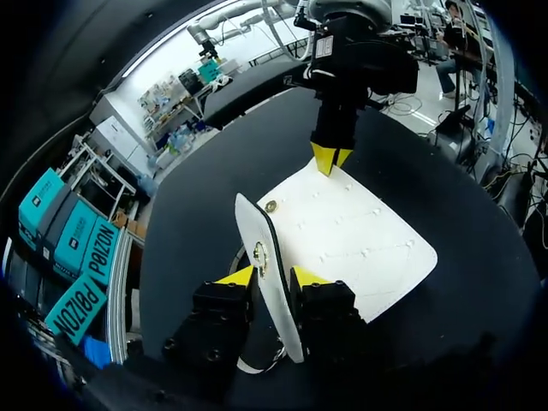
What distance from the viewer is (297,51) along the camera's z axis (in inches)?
139.17

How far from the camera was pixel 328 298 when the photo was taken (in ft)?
0.251

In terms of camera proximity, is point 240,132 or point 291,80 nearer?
point 291,80

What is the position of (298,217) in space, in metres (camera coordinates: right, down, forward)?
(0.027, 0.016, 0.200)

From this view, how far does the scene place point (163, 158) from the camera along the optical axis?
3340 millimetres

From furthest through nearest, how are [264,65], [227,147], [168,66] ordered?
[168,66] → [264,65] → [227,147]

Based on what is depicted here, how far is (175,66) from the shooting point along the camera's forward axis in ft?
10.089

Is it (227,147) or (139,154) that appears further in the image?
(139,154)

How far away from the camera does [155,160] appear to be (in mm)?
3436

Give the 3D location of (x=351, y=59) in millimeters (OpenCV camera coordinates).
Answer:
(66, -122, 106)

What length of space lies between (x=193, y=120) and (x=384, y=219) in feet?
15.542

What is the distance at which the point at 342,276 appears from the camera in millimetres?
137

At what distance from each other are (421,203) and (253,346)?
277mm

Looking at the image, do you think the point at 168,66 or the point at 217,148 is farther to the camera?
the point at 168,66

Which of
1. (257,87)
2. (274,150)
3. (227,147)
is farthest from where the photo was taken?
(257,87)

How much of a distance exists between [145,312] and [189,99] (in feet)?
15.149

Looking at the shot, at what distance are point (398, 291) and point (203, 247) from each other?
0.306 metres

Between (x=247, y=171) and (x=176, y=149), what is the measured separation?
360.8 centimetres

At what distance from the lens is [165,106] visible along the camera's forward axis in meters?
3.636

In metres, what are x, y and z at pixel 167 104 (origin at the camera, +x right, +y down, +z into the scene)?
(-2.787, -2.596, 3.629)

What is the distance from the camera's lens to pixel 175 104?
370.1cm

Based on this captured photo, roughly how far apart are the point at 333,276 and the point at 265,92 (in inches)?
40.57

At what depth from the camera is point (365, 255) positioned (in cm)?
13.7
